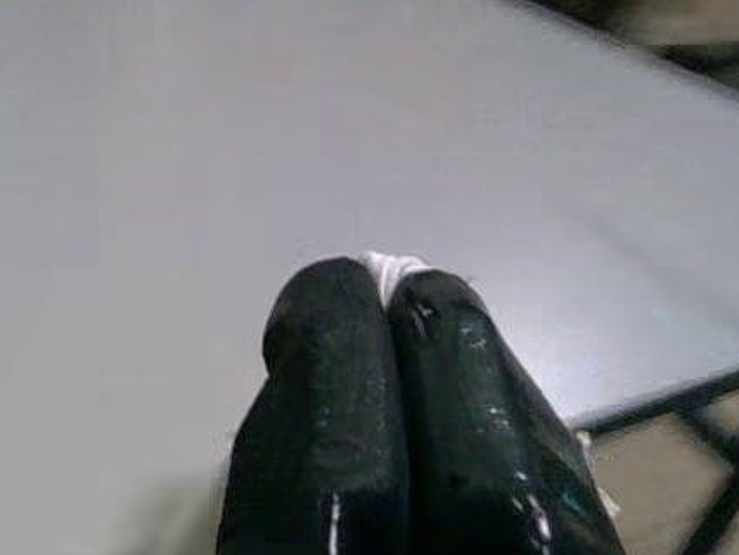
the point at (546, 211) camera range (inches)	15.1
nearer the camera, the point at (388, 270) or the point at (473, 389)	point at (473, 389)
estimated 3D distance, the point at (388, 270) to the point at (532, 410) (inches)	1.3
